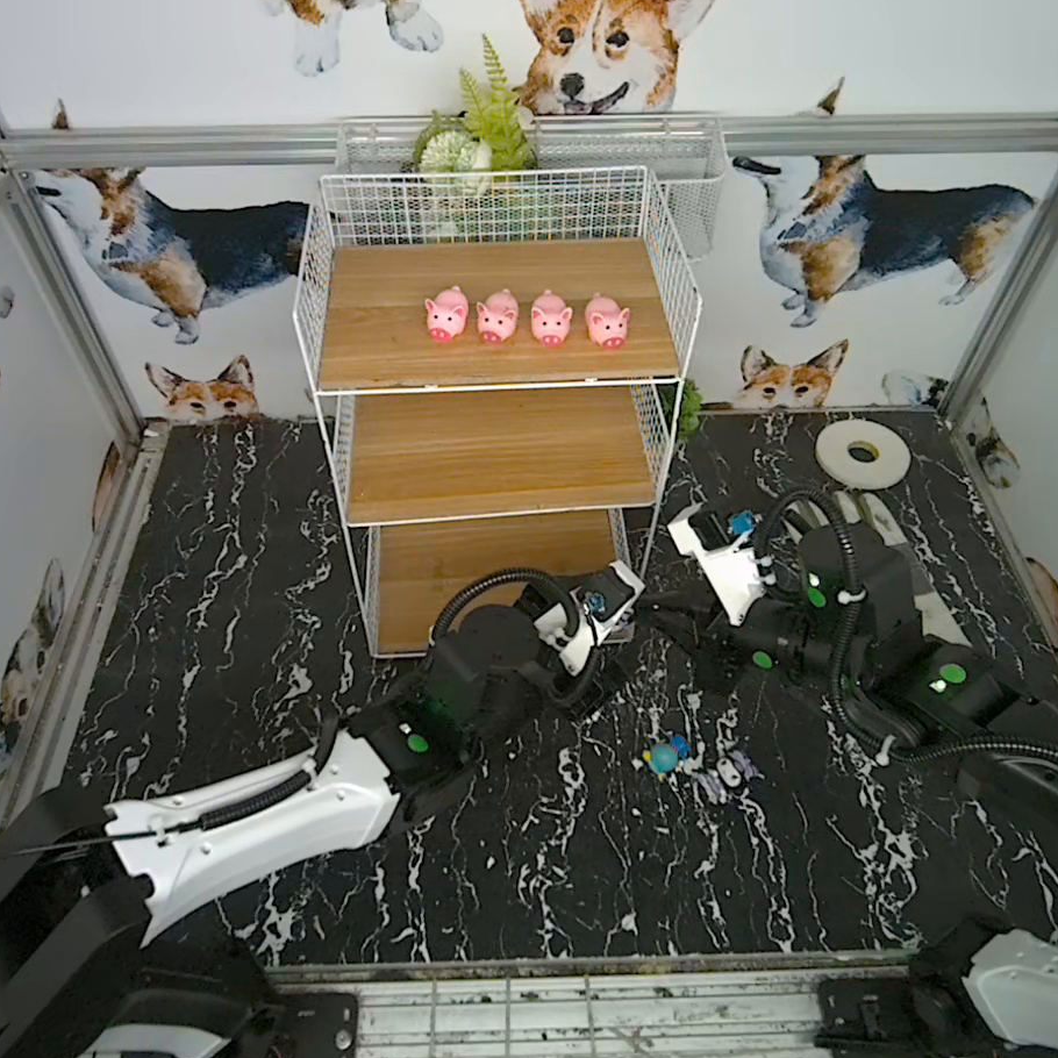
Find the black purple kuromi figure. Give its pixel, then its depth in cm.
(733, 771), 87.9 cm
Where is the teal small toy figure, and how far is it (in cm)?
(663, 758), 89.4 cm
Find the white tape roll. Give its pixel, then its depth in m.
(853, 450), 1.201 m
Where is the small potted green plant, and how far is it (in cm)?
(693, 393), 106.3 cm
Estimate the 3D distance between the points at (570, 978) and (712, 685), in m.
0.342
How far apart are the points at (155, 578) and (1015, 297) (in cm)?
113.5
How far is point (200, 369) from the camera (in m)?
1.198
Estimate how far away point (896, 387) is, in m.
1.267
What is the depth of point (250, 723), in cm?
95.1
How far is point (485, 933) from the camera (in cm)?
81.5
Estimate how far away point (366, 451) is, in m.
0.876
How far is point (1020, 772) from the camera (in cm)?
50.9
